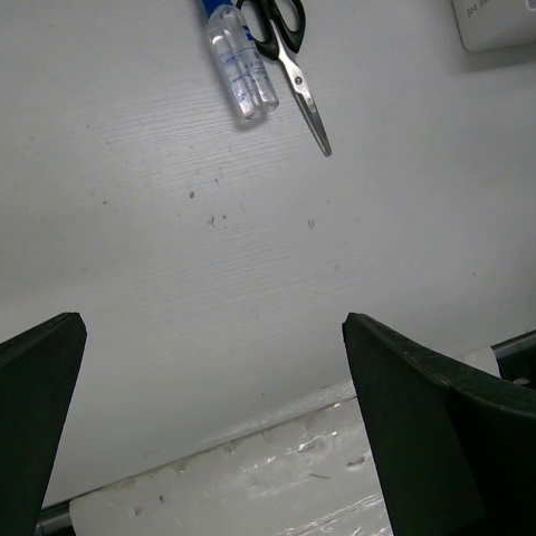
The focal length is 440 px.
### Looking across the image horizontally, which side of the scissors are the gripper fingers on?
Left

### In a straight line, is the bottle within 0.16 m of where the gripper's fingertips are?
No

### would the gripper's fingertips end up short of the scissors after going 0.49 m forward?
No

